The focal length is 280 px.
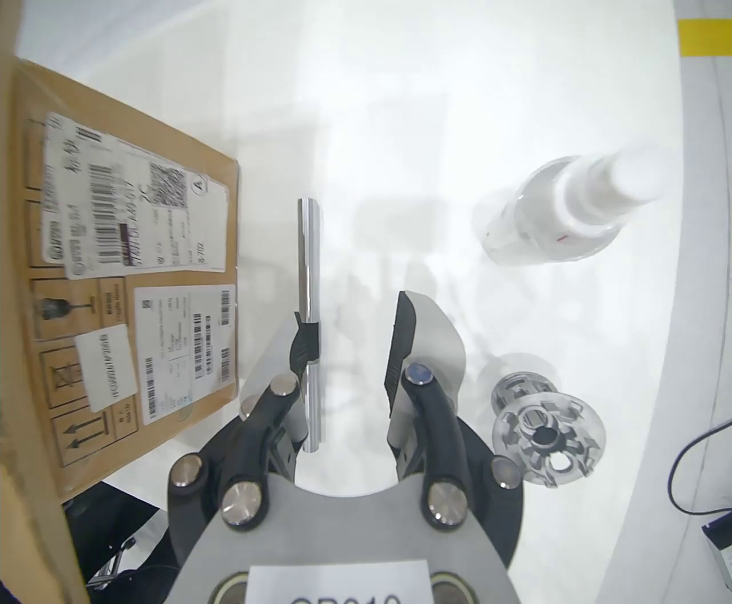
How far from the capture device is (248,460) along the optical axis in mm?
67

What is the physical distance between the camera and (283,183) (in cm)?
23.7

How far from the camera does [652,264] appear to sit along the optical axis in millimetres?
165

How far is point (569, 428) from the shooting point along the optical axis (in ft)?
0.458

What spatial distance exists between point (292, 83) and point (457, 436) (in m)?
0.272

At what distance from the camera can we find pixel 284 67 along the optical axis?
0.727 feet

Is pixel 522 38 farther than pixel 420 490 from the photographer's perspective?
Yes

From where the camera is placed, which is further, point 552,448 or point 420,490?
point 552,448

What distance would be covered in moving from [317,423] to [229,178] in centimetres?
22.9

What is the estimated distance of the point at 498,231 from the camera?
0.158m

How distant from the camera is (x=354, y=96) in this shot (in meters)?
0.208

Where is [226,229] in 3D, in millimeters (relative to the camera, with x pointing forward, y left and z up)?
(239, 113, 57)

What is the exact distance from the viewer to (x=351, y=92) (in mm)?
208

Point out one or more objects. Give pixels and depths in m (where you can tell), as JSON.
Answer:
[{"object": "rod", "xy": [309, 258], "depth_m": 0.226}, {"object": "clear spray bottle", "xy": [566, 220]}]

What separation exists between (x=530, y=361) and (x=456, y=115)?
0.183 metres

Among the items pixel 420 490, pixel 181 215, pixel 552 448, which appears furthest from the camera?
pixel 181 215

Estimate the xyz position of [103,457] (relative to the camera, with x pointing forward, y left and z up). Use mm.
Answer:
(157, 151, -96)

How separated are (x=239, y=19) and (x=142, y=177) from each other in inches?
7.27
